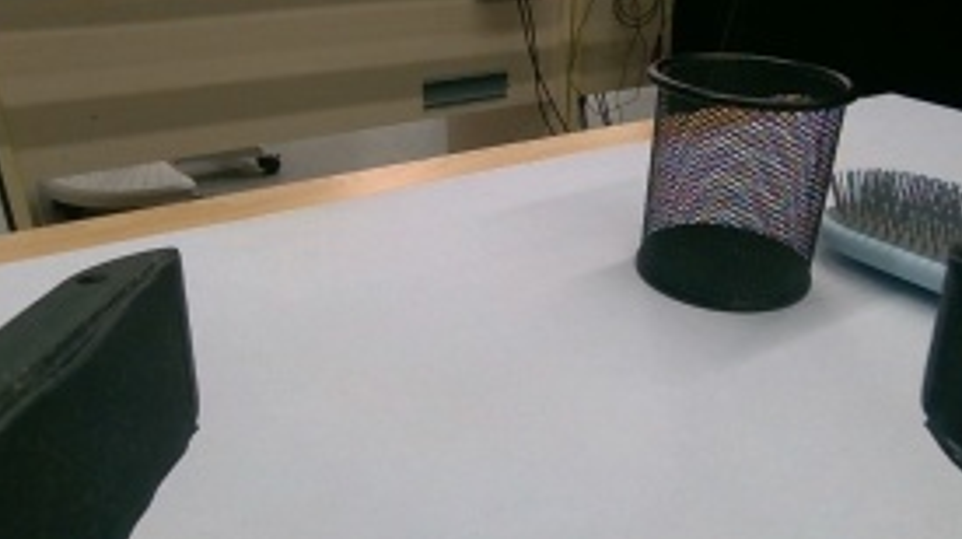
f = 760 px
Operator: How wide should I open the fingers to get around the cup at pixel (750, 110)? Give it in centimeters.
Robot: It measures about 7.5 cm.
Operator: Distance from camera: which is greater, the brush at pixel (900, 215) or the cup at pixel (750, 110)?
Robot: That would be the brush.
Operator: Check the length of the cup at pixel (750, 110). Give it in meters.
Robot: Maybe 0.126 m.
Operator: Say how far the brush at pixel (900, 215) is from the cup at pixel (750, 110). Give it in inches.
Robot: I'd say 5.5 in.
